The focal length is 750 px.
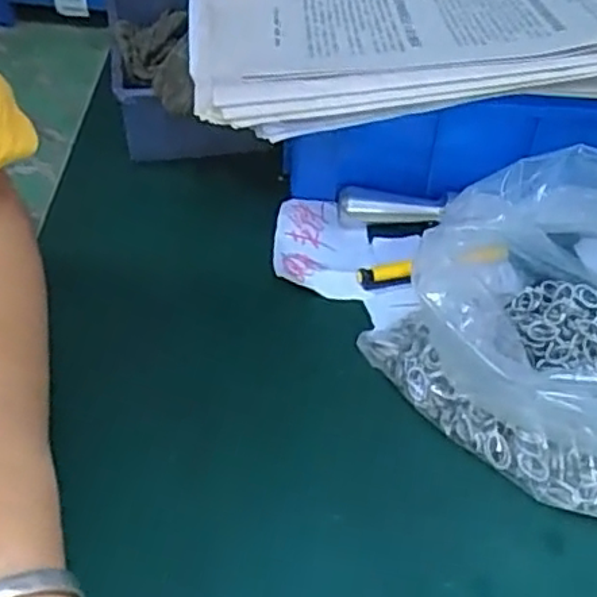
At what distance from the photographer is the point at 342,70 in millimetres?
352

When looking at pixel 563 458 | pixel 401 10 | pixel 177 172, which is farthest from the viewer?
pixel 177 172

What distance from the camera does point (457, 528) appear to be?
1.034ft

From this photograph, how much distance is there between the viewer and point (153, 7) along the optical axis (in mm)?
539

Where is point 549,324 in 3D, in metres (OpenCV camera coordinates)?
(0.118, 0.012, 0.346)

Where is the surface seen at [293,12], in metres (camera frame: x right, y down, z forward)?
(-0.003, -0.162, 0.420)

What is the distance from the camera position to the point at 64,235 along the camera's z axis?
16.71 inches

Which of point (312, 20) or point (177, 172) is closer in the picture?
point (312, 20)

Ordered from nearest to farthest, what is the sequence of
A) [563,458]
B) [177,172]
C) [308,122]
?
[563,458], [308,122], [177,172]

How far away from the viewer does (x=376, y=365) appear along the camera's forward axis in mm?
365

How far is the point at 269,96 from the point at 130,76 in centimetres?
14.5

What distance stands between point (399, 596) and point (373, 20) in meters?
0.283

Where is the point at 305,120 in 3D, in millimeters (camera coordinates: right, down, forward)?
(4, -83, 348)

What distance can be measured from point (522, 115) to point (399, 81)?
0.268 ft

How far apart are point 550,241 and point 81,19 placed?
6.711 ft

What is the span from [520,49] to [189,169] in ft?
0.708

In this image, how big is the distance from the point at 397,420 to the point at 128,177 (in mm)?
226

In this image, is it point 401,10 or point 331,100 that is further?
point 401,10

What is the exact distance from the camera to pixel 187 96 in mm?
407

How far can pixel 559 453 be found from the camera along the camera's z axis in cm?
31.5

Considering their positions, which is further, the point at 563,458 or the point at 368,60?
the point at 368,60

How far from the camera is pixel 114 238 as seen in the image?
0.428 meters

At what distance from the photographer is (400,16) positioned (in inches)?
15.87
